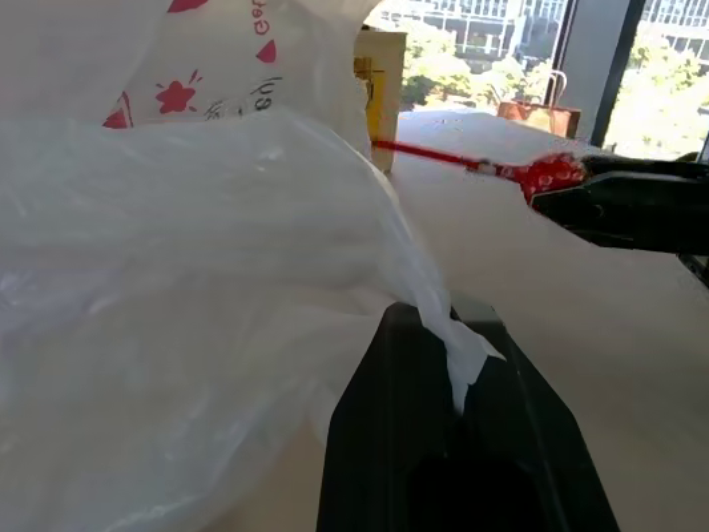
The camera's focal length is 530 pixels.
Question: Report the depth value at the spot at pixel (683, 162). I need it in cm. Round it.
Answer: 20 cm.

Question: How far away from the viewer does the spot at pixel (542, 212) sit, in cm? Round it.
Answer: Its depth is about 20 cm.

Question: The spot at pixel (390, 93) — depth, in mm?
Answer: 476 mm from the camera.

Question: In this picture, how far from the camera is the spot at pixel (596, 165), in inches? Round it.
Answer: The camera is 8 in from the spot at pixel (596, 165).

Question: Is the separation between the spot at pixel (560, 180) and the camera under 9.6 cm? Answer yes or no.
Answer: No.

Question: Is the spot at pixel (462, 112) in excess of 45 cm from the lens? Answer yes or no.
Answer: Yes.

